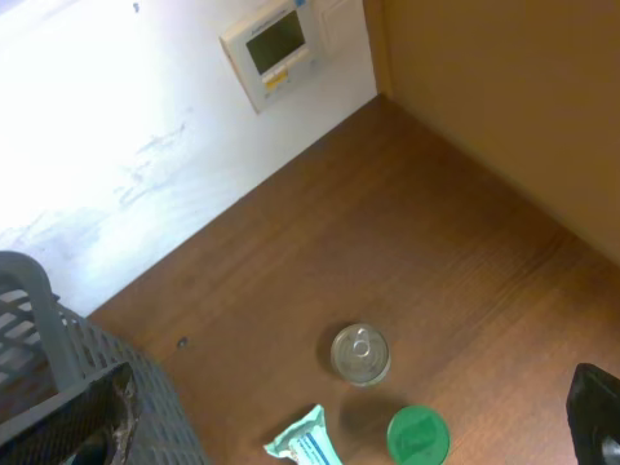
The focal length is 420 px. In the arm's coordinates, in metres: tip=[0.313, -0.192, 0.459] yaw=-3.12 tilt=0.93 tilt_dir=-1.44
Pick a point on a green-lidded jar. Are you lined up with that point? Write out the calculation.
Green-lidded jar: at (419, 439)
Where the gripper would land if it went straight down: (410, 441)
Gap right in the picture ≈ 0.009 m
Gap up in the picture ≈ 0.002 m
Picture right, in the arm's axes = (cos(yaw), sin(yaw)) = (cos(-3.12), sin(-3.12)) = (-1.000, -0.022)
Picture up, in the arm's axes = (-sin(yaw), cos(yaw)) = (0.022, -1.000)
Move = gap right × picture right + gap up × picture up = 0.009 × (-1.000, -0.022) + 0.002 × (0.022, -1.000) = (-0.009, -0.002) m
Goal = tip + move = (0.313, -0.192) + (-0.009, -0.002) = (0.304, -0.194) m
Distance to move = √((-0.009)² + (-0.002)²) = 0.009 m
Lined up (within 0.02 m)? 0.009 < 0.02, so yes
